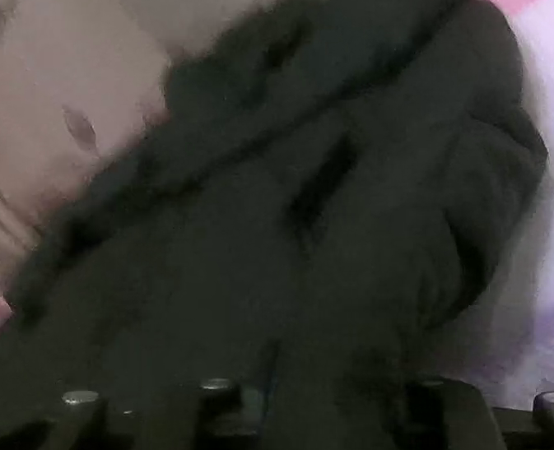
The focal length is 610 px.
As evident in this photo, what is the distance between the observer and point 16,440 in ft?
0.255

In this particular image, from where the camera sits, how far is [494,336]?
164 mm

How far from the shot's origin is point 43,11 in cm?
81.6

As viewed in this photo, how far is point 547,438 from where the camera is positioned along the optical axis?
0.262ft

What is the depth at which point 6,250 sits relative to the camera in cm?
103.4

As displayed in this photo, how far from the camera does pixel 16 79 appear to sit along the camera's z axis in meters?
0.898

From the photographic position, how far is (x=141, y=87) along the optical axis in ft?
2.859

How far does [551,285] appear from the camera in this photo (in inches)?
6.49

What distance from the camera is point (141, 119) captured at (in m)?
0.910
